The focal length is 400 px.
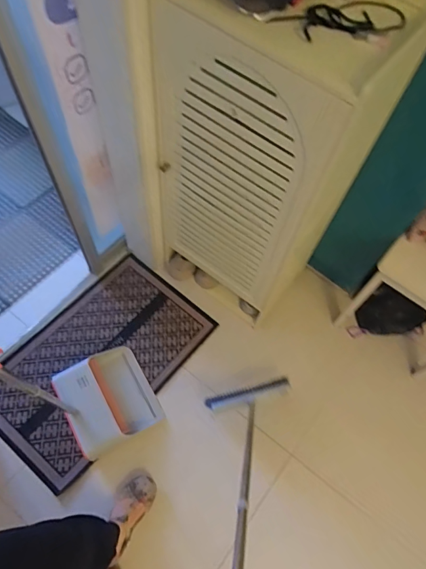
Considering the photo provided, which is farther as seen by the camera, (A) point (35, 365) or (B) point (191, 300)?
(B) point (191, 300)

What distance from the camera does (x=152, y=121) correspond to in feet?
3.050

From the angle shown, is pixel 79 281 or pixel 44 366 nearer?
pixel 44 366

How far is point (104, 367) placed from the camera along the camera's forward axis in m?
1.294

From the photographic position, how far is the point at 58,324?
4.660 feet

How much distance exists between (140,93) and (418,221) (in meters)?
0.769

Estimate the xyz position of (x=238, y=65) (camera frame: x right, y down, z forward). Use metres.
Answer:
(0.043, -0.360, 0.663)

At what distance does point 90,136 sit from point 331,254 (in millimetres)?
899

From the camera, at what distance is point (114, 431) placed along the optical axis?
1210 mm

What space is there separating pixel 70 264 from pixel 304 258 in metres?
0.876

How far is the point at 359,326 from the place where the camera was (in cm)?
145.7

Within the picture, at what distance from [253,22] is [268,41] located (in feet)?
0.115

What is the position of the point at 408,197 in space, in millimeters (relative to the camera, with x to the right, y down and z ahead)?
(641, -284, 1289)

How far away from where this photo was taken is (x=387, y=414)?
1387mm

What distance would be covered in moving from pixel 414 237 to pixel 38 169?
1522mm

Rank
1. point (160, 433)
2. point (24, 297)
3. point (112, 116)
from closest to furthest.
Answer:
point (112, 116), point (160, 433), point (24, 297)

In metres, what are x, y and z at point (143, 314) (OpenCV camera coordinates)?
(-0.252, 0.111, 1.456)

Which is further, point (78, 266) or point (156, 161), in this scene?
point (78, 266)

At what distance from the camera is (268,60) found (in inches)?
24.54

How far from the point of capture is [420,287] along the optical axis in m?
1.109

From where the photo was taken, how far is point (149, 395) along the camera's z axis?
4.340 ft

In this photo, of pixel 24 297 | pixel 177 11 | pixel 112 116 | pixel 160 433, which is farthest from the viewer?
pixel 24 297

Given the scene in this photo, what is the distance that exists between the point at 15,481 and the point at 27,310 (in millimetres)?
569
